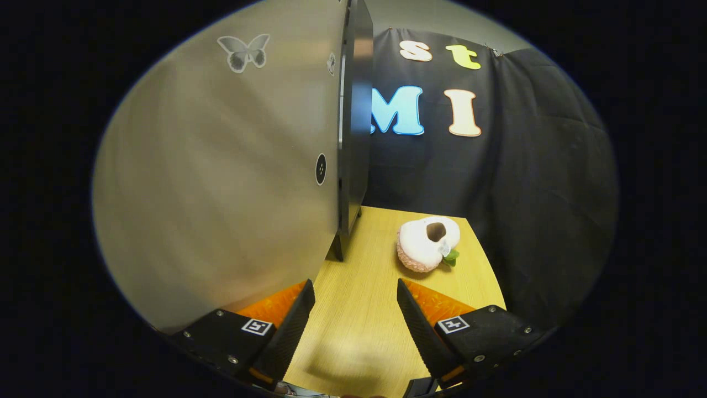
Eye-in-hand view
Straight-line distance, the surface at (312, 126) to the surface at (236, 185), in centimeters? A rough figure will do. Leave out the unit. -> 13
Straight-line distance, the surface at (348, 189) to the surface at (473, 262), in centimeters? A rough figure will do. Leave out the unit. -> 42
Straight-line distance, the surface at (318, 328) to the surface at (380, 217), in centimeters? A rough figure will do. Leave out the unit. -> 47
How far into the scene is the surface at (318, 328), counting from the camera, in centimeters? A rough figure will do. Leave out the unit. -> 25
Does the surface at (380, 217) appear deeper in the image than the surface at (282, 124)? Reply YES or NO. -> YES.
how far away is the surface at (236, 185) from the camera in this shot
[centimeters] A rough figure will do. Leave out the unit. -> 9
